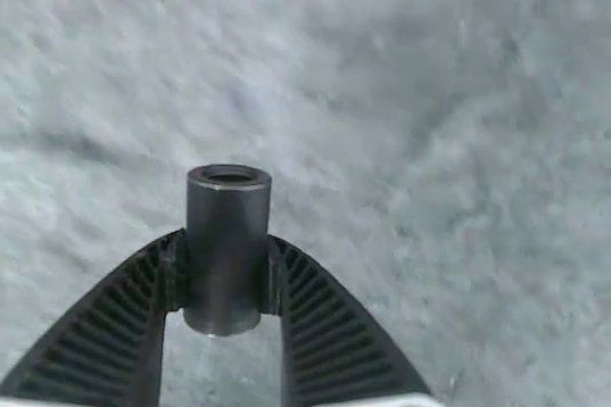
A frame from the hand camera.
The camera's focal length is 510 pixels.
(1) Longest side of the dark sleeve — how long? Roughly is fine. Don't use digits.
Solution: four centimetres
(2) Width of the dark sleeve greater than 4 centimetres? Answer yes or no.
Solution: no
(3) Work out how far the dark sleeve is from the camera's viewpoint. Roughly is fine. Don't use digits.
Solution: eleven centimetres
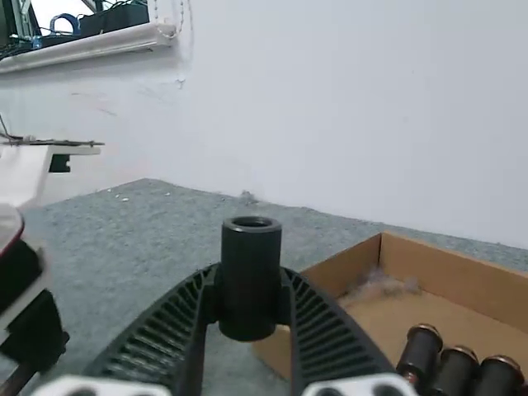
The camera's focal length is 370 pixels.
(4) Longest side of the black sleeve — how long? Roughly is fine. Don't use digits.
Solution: four centimetres
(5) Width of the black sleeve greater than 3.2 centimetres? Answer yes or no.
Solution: no
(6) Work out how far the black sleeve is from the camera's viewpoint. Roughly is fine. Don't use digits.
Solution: eleven centimetres
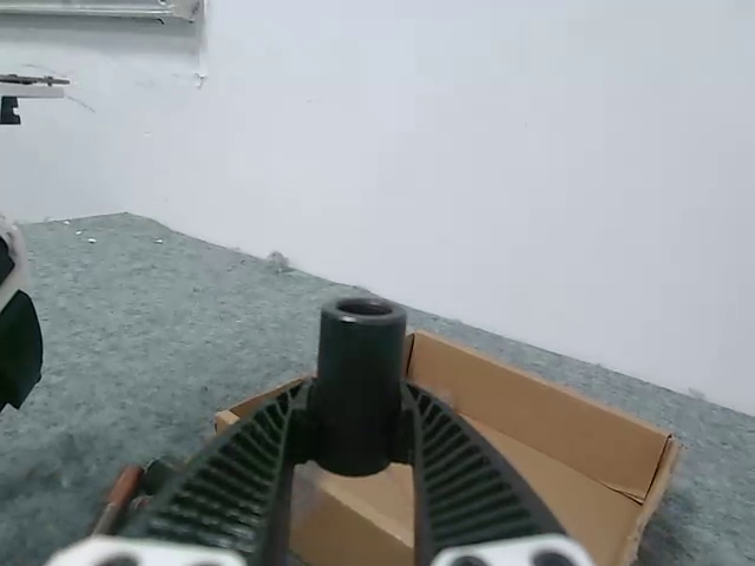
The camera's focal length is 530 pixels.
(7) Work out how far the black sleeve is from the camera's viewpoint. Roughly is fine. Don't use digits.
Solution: ten centimetres
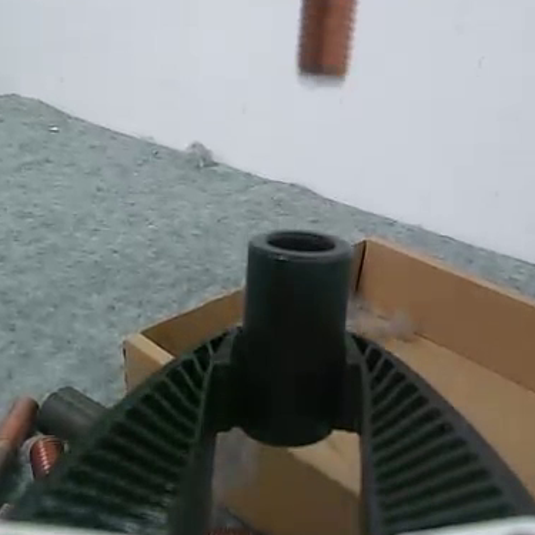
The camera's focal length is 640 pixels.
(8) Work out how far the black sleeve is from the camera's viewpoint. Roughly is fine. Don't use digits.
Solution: eleven centimetres
